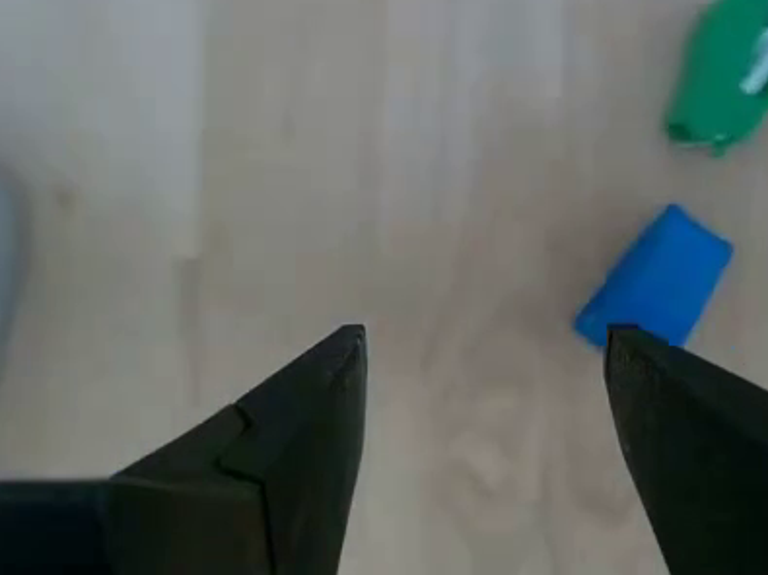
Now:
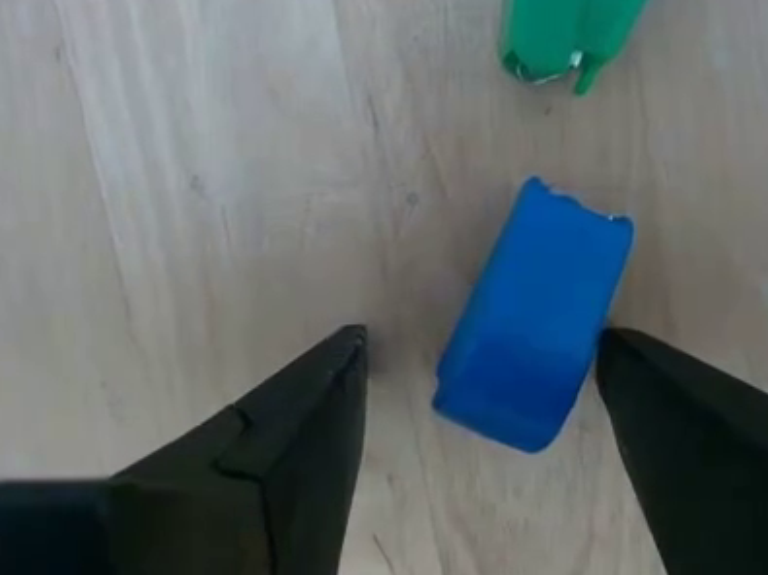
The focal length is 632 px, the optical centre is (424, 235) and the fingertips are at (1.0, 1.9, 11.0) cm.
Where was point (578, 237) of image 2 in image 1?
[695, 249]
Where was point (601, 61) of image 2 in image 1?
[735, 140]
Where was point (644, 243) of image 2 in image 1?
[731, 268]
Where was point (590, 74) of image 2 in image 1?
[725, 147]
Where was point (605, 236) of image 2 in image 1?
[713, 251]
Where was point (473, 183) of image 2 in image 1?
[630, 202]
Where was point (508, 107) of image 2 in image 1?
[662, 159]
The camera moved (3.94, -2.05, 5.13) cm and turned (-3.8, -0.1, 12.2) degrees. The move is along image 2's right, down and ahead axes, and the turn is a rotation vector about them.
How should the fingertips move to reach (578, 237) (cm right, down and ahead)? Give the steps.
In image 1: (695, 249)
Lens distortion: small
Corrected for the turn = (695, 249) rotated by (3.8, 0.1, -12.2) degrees = (690, 149)
Shift in x = 690 - 578 = 112 px
Pixels from centre = 690 - 424 = 266 px
Depth = (focal length * move right - pixels from centre * move ahead) / shift = (632 * 3.94 - 266 * 5.13) / 112 = (2490.08 - 1364.58) / 112 = 1125.5 / 112 = 10.0 cm
Right of the camera = (x - centre x) * depth / focal length = (578 - 424) * 10.0 / 632 = 2.4 cm
Down from the camera = (y - centre y) * depth / focal length = (237 - 235) * 10.0 / 632 = 0.0 cm
From the fingertips = (right, down, depth) - fingertips = (2.4, 0.0, 10.0) - (1.0, 1.9, 11.0) = (1.4, -1.9, -1.0) cm
Between the fingers? no
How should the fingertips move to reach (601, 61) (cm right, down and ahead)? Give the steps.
In image 1: (735, 140)
Lens distortion: small
Corrected for the turn = (735, 140) rotated by (3.8, 0.1, -12.2) degrees = (709, 32)
Shift in x = 709 - 601 = 108 px
Pixels from centre = 709 - 424 = 285 px
Depth = (focal length * move right - pixels from centre * move ahead) / shift = (632 * 3.94 - 285 * 5.13) / 108 = (2490.08 - 1462.05) / 108 = 1028.03 / 108 = 9.5 cm
Right of the camera = (x - centre x) * depth / focal length = (601 - 424) * 9.5 / 632 = 2.7 cm
Down from the camera = (y - centre y) * depth / focal length = (61 - 235) * 9.5 / 632 = -2.6 cm
From the fingertips = (right, down, depth) - fingertips = (2.7, -2.6, 9.5) - (1.0, 1.9, 11.0) = (1.7, -4.5, -1.5) cm
Between the fingers? no
